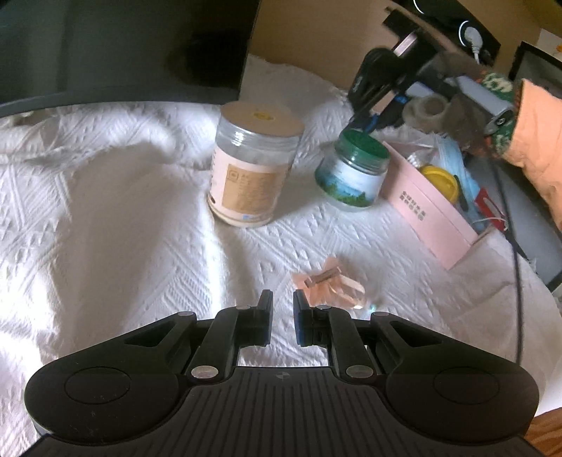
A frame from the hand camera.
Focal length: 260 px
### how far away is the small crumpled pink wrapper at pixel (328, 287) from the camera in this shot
roughly 21.6 cm

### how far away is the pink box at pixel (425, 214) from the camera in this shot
roughly 31.6 cm

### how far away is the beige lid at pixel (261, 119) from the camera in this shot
roughly 20.0 cm

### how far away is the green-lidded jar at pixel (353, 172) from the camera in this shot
roughly 27.7 cm

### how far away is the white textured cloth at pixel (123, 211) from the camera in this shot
roughly 20.6 cm

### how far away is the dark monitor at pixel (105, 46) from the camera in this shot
roughly 16.3 cm

